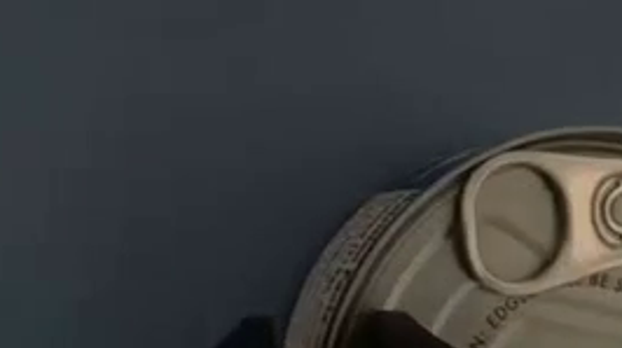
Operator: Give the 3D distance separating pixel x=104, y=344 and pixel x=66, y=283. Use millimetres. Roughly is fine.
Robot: About 12 millimetres.
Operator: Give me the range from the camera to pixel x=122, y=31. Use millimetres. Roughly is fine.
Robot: About 128 millimetres.
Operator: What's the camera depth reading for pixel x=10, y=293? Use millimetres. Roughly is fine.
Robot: About 121 millimetres.
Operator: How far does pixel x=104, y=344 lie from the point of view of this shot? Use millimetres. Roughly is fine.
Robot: About 124 millimetres.
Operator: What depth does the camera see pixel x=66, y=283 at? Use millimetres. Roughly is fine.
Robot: About 123 millimetres.
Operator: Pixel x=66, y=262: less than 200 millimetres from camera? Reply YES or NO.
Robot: YES.
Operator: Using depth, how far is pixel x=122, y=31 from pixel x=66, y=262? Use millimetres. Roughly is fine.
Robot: About 40 millimetres.
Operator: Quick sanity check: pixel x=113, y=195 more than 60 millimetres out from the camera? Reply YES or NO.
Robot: YES.
